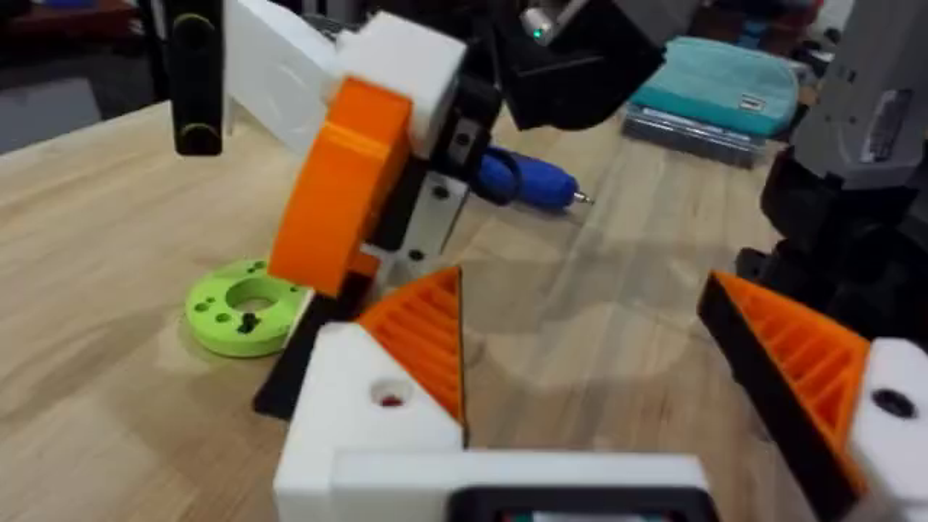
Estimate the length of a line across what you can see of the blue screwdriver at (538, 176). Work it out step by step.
Real size ≈ 4.9 cm
Edge pixels: (530, 205), (543, 161)
Size in pixels = √((543 - 530)² + (205 - 161)²) = 46 px
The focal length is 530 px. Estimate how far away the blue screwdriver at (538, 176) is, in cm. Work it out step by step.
Distance = focal length × real size / size in pixels = 530 × 4.9 / 46 = 56.5 cm
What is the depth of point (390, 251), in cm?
23.9
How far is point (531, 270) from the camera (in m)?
0.48
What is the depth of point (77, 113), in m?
1.32
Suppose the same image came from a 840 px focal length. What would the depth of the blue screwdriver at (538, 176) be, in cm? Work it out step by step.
Distance = focal length × real size / size in pixels = 840 × 4.9 / 46 = 89.5 cm
